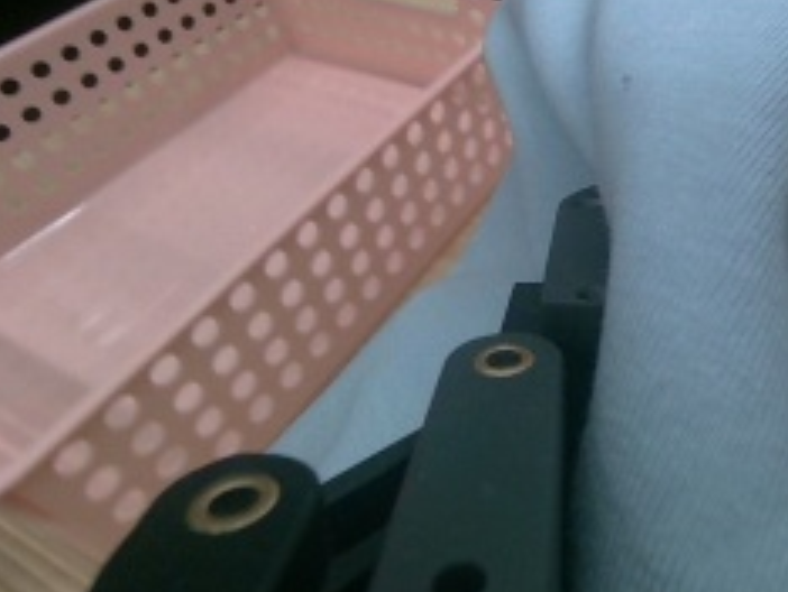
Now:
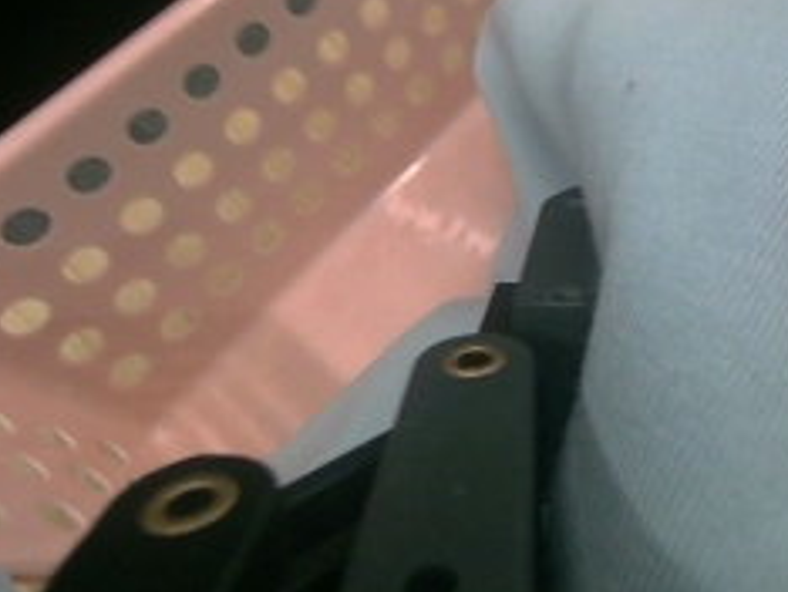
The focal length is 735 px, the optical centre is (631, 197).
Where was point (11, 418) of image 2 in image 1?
out of view
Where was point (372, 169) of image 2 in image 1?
[35, 213]
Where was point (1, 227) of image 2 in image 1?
out of view
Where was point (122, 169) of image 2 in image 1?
out of view
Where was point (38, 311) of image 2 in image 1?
out of view
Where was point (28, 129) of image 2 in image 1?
out of view
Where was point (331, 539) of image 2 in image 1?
on the gripper
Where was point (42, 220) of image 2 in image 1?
out of view
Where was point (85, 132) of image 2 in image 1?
out of view
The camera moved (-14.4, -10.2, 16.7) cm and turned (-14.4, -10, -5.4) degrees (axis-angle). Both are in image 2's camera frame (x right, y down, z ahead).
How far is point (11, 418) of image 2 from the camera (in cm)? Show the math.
Match in image 1: out of view, so can't triangulate
Depth ≈ 15.0 cm
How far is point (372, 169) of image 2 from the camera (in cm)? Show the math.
Match in image 1: (35, 213)
Lens distortion: too large to triangulate
Depth ≈ 21.9 cm
